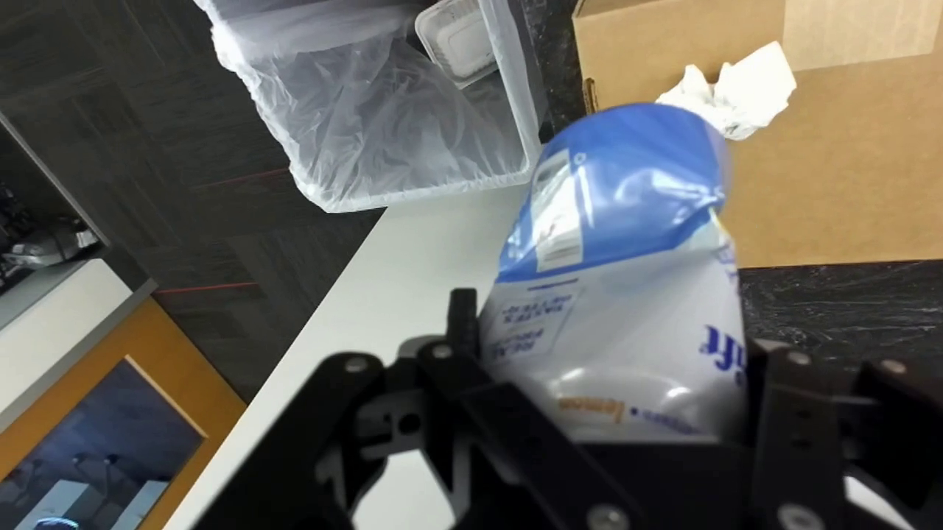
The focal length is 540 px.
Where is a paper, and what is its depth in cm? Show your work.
Location: (738, 104)
Opposite edges: (720, 72), (739, 139)
Apparent span = sqrt((739 - 720)**2 + (139 - 72)**2) = 70 px
Physical span ~ 4.4 cm
Depth = focal length * physical span / apparent span = 540 * 4.4 / 70 = 33.9 cm
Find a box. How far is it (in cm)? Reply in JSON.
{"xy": [836, 193], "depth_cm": 36.8}
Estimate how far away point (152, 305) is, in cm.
254.5
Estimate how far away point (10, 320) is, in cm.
202.8
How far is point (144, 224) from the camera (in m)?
2.218
